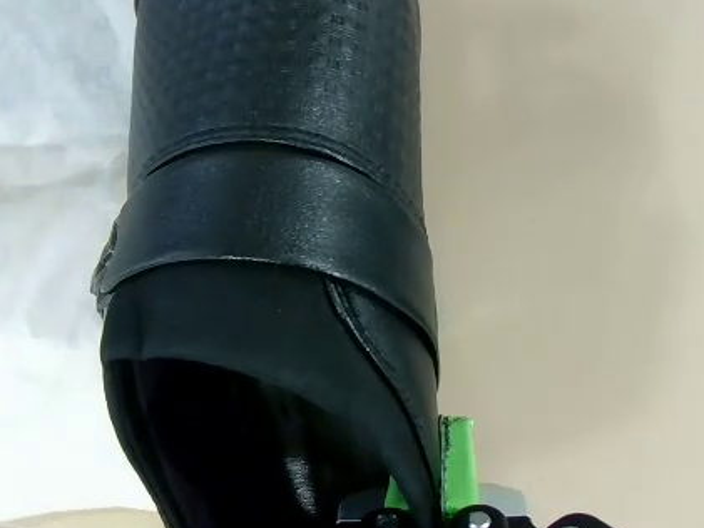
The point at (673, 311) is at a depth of 385 mm.
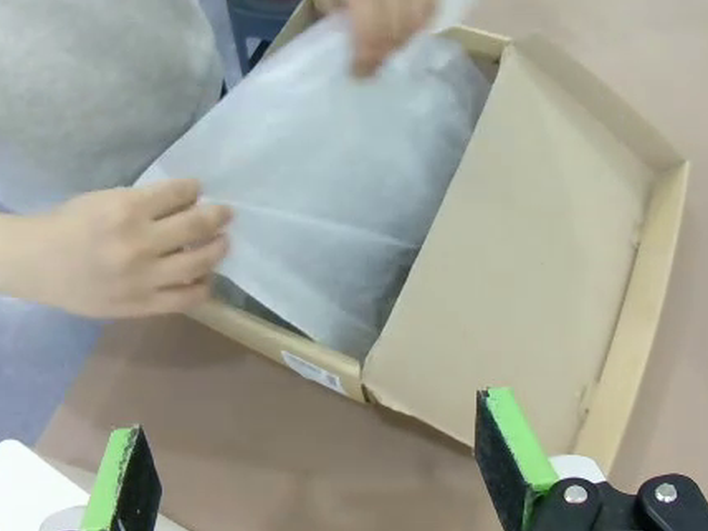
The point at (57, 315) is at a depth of 1648 mm.
